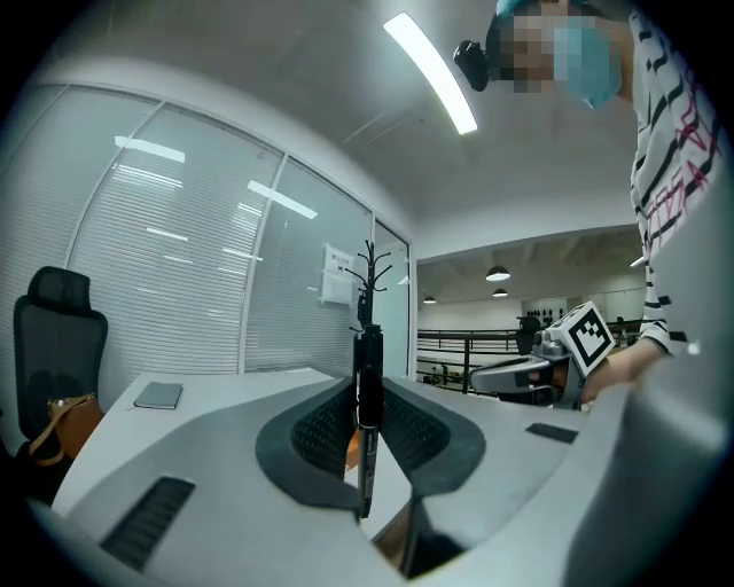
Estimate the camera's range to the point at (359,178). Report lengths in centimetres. Maybe 185.4 centimetres.
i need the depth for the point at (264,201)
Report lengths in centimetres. Looks like 101.7 centimetres.
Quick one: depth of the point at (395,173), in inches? Roughly 97.4 inches.
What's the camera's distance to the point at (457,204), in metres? The point at (457,204) sits about 2.392 metres away.
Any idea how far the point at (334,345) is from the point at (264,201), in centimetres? The distance is about 122.4 centimetres.
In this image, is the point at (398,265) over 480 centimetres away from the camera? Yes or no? no
